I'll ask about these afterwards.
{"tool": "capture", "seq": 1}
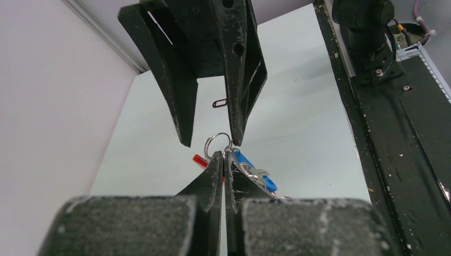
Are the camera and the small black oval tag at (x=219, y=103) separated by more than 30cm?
Yep
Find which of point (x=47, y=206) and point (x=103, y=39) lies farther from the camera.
Point (x=103, y=39)
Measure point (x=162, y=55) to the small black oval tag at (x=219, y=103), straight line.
Approx. 42.6cm
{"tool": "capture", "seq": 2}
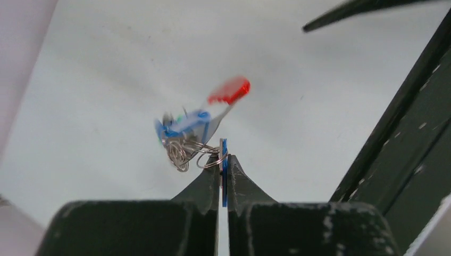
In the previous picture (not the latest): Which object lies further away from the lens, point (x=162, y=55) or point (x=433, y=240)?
Point (x=433, y=240)
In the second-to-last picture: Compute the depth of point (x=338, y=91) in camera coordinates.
Approx. 46.6cm
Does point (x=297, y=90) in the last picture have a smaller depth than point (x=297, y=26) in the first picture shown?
Yep
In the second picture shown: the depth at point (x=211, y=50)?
Approx. 43.8cm
